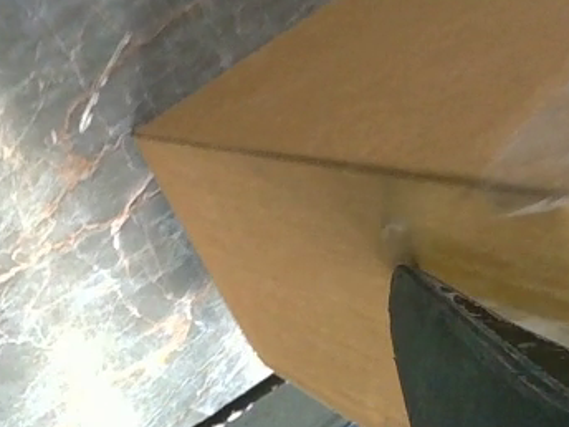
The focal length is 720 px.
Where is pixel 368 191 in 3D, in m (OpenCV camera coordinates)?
(0.016, -0.005, 0.149)

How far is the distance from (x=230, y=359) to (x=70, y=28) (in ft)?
0.53

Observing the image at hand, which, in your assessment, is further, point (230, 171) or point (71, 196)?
point (71, 196)

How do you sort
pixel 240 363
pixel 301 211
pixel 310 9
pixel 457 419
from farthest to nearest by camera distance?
pixel 240 363 → pixel 310 9 → pixel 301 211 → pixel 457 419

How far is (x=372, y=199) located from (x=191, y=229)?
0.357ft

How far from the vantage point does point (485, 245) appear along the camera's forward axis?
0.427 ft

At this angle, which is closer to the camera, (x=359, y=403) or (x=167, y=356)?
(x=359, y=403)

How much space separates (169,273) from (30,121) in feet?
0.28

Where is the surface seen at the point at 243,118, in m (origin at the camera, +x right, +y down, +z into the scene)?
(-0.012, -0.027, 0.199)

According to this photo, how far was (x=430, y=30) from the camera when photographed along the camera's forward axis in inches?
7.57

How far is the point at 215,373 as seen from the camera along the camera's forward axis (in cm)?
30.3

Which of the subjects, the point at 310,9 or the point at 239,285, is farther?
the point at 310,9

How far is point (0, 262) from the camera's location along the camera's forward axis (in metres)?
0.22

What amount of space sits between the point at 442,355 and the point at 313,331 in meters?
0.10

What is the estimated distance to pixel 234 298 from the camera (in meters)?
0.26

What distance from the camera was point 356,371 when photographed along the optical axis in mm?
209

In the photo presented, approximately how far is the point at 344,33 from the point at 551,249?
12.3 cm

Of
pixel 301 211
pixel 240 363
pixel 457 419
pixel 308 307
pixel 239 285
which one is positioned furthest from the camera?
pixel 240 363

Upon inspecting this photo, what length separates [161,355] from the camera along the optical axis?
27.8 centimetres

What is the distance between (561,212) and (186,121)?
13.2 cm

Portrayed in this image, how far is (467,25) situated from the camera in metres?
0.18

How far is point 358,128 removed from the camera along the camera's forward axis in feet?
0.53

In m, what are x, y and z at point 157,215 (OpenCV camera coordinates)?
(-0.046, 0.001, 0.252)
